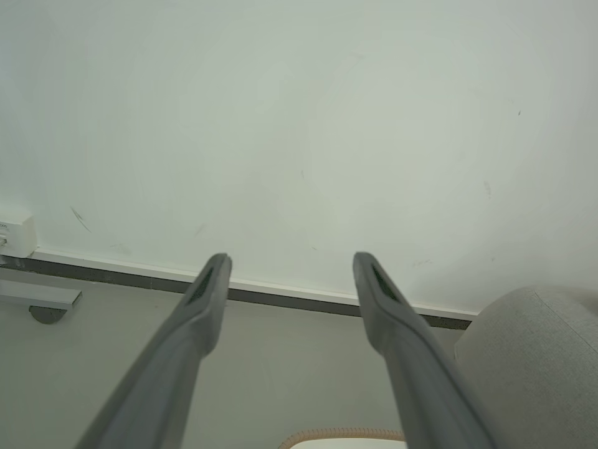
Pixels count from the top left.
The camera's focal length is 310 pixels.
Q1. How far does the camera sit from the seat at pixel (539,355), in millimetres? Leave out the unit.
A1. 487

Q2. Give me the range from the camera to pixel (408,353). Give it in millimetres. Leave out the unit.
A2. 68

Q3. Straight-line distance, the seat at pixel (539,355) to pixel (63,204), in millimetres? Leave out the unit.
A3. 953

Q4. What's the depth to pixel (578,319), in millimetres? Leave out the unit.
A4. 487

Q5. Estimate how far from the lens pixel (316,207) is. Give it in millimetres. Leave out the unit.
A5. 693

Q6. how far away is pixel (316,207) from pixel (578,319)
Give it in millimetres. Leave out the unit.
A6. 503

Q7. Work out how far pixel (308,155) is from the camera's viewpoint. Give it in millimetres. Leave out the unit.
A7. 637

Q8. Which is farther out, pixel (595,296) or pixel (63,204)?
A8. pixel (63,204)

